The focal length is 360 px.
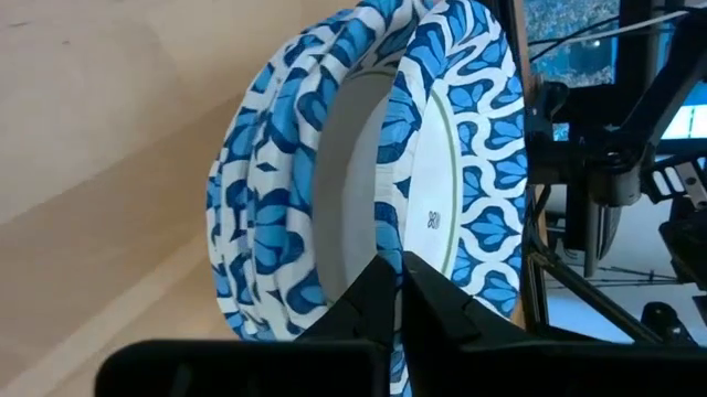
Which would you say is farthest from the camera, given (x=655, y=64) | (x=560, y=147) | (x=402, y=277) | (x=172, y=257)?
(x=655, y=64)

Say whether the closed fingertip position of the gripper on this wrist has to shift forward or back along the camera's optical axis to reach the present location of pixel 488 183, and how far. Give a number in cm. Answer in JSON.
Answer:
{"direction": "forward", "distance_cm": 8.2}

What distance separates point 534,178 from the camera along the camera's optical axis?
477mm

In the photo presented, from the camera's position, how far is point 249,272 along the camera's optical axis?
10.9 cm

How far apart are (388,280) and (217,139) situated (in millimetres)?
132

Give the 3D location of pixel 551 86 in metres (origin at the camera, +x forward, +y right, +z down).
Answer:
(0.564, 0.310, -0.184)

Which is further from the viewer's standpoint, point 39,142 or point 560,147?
point 560,147

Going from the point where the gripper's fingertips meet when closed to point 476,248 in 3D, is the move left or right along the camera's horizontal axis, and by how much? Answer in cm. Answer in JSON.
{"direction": "right", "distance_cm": 5.4}

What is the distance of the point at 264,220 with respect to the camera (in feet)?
0.314

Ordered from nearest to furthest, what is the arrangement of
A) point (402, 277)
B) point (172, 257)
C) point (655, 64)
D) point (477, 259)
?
point (402, 277) < point (172, 257) < point (477, 259) < point (655, 64)

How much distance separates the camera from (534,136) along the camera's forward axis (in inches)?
19.40

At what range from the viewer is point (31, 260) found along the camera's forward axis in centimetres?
12.7

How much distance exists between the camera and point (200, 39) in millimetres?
165

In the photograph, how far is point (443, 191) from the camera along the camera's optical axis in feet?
0.610

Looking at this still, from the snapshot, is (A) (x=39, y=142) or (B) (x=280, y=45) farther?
(B) (x=280, y=45)

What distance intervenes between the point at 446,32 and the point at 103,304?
0.168 m

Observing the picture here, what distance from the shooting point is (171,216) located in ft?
0.537

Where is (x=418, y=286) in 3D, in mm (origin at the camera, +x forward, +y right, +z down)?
(77, 13, 18)

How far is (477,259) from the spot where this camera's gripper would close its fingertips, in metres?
0.097

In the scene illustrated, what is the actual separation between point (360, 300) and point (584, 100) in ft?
2.128

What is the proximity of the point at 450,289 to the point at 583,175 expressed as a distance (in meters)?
0.458

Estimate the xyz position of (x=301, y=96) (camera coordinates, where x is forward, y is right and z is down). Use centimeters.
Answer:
(9.7, -1.5, -2.9)

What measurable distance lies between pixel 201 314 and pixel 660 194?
14.49 inches

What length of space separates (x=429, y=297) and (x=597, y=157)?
0.457 metres

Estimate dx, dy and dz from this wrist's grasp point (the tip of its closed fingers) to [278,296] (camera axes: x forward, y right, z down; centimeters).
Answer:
(-1.2, -3.1, 0.7)

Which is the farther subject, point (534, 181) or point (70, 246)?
point (534, 181)

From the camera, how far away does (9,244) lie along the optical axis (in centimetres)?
12.2
